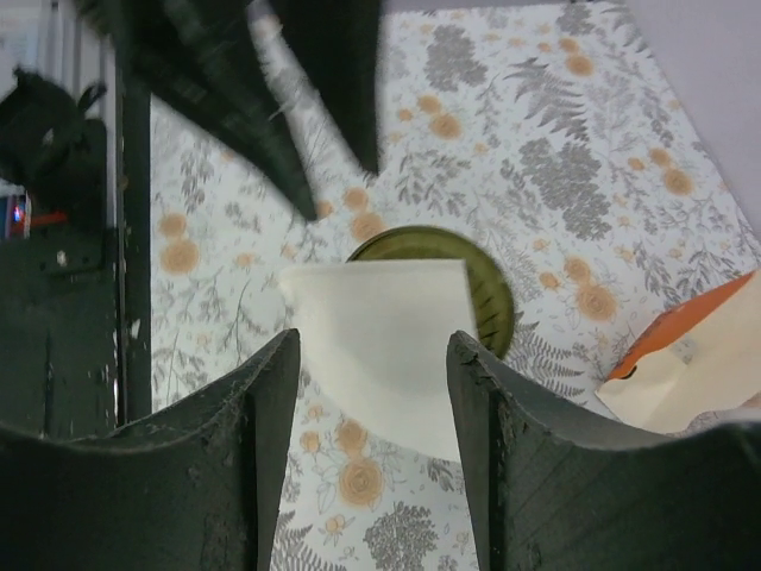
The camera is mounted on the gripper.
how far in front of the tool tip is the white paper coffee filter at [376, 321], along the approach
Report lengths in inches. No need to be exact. ~3 in
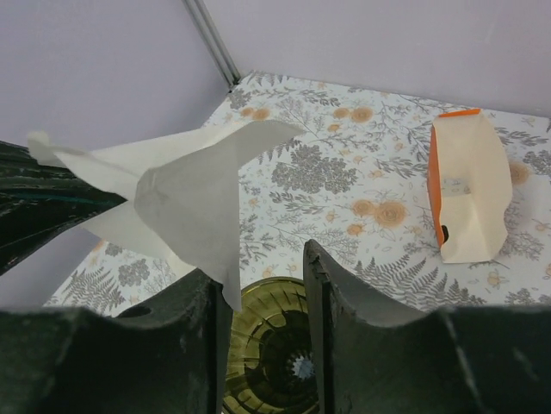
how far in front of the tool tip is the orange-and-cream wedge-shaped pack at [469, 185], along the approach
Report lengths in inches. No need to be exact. ~9 in
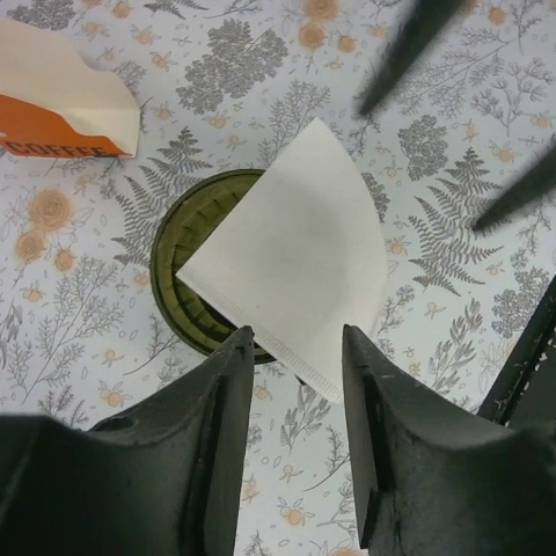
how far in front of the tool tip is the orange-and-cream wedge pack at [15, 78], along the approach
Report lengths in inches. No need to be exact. ~12 in
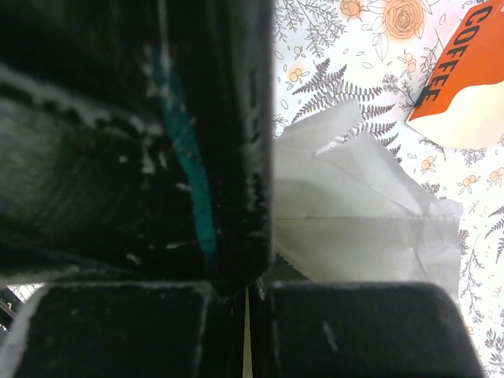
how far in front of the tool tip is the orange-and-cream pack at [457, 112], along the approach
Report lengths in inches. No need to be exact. ~6 in
